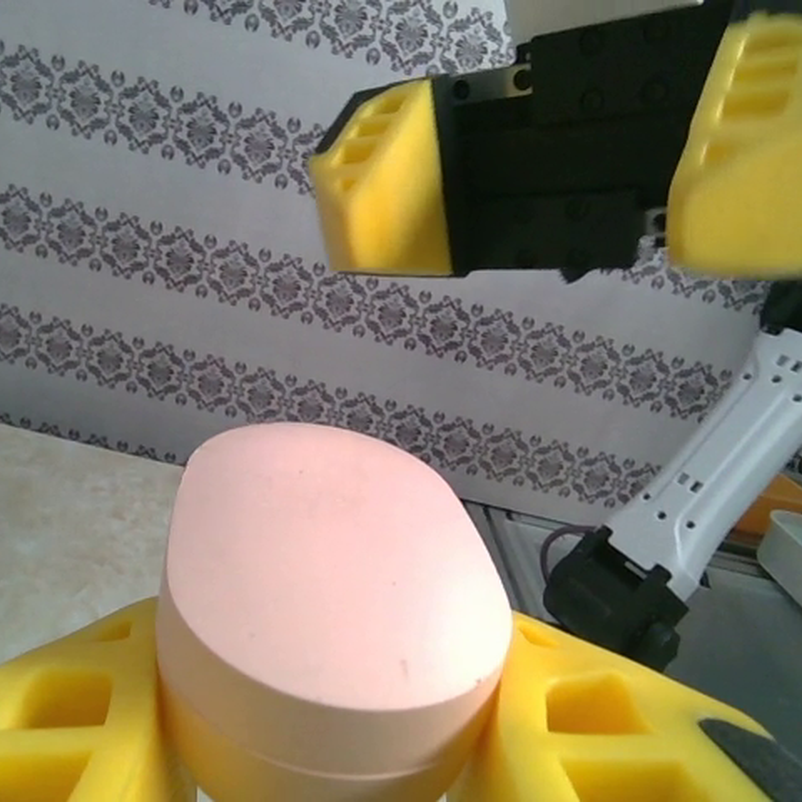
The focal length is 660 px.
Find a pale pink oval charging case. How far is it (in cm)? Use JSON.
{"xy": [335, 614], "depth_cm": 6.5}
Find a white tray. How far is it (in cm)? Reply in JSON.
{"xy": [794, 567], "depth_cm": 77.1}
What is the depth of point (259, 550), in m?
0.07
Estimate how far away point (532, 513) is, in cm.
81.4
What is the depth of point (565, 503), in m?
0.81
